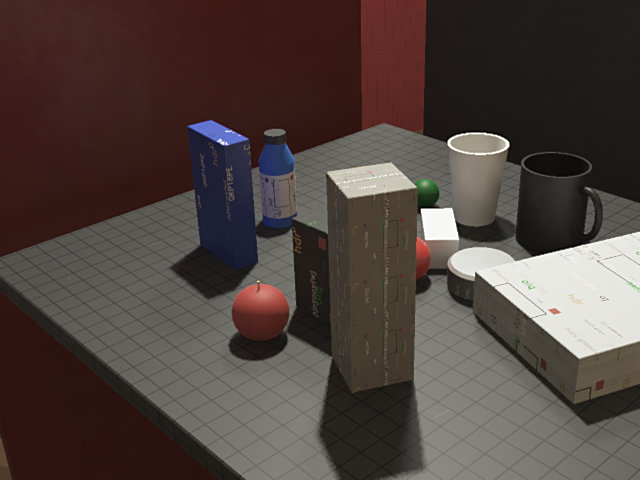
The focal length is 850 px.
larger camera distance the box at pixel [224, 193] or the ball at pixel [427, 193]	ball
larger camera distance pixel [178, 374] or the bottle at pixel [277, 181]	bottle at pixel [277, 181]
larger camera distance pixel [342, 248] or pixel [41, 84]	pixel [41, 84]
